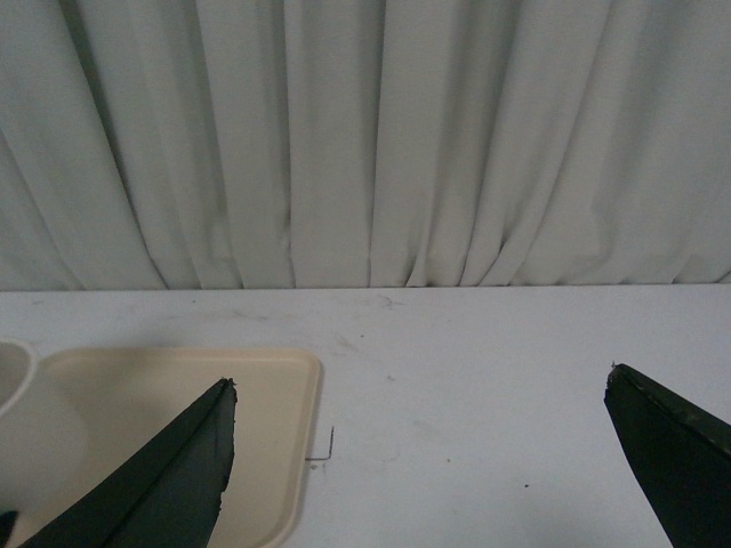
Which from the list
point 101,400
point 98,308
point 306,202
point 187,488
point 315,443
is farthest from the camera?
point 98,308

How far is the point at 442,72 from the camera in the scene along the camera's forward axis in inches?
17.35

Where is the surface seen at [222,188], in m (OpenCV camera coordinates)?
(-0.168, -0.105, 0.530)

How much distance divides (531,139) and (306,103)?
0.787ft

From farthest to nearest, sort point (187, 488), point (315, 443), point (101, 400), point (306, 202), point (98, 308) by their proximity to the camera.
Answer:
point (98, 308) > point (306, 202) > point (101, 400) > point (315, 443) > point (187, 488)

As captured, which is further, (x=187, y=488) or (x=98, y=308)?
(x=98, y=308)

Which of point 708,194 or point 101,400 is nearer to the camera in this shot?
point 101,400

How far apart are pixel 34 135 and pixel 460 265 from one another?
20.13 inches

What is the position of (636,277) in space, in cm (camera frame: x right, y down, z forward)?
(37.3, -0.2, 62.2)

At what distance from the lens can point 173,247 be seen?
574 millimetres

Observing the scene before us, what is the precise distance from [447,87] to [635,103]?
8.23 inches

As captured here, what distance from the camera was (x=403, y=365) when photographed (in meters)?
0.492

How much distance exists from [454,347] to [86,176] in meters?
0.460

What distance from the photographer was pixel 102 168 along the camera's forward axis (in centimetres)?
50.5

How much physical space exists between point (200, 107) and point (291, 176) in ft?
0.382

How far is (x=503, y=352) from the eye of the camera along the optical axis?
511mm

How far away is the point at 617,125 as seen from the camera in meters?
0.493

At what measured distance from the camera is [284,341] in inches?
20.79

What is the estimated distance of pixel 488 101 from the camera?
1.570ft

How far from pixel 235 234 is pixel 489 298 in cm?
33.7

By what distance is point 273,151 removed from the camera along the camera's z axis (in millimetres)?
496

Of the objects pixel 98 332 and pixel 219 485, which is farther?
pixel 98 332

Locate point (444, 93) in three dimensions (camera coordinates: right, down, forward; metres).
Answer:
(0.078, -0.186, 0.453)
